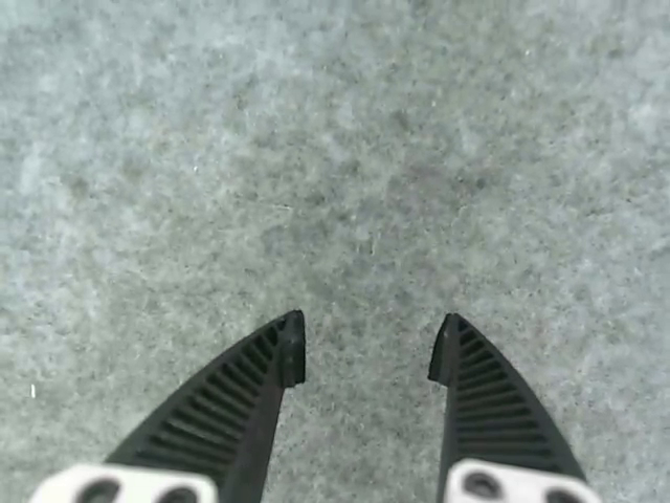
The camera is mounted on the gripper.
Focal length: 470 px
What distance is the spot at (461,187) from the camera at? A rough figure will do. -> 6 inches
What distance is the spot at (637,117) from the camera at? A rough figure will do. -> 6 inches
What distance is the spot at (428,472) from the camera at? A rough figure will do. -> 6 inches
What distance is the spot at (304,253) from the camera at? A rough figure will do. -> 6 inches
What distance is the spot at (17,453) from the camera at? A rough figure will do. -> 6 inches
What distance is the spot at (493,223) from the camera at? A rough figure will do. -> 6 inches
